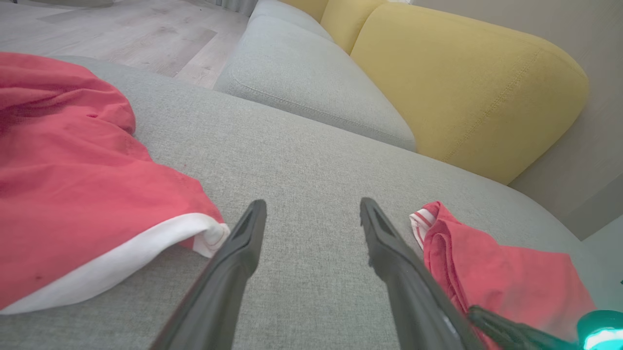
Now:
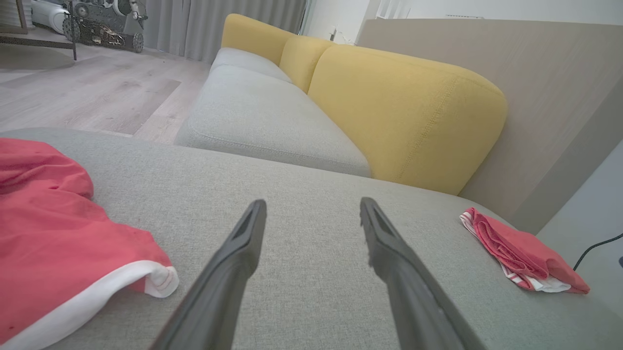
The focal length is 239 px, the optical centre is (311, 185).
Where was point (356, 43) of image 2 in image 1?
[412, 3]
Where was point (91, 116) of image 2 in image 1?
[128, 59]
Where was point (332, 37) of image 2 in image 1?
out of view
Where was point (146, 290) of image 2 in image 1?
[194, 248]
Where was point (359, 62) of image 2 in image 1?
[418, 23]
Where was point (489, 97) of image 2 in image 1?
[572, 79]
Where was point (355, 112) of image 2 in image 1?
[404, 79]
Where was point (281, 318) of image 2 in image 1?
[342, 299]
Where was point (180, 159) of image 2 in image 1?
[225, 105]
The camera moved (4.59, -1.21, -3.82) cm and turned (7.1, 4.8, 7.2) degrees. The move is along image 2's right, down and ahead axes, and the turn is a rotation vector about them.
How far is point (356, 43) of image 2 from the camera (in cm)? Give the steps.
In image 1: (412, 3)
Lens distortion: too large to triangulate
Estimated depth ≈ 174.6 cm
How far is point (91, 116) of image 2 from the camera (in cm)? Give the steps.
In image 1: (128, 59)
Lens distortion: too large to triangulate
Estimated depth ≈ 110.5 cm
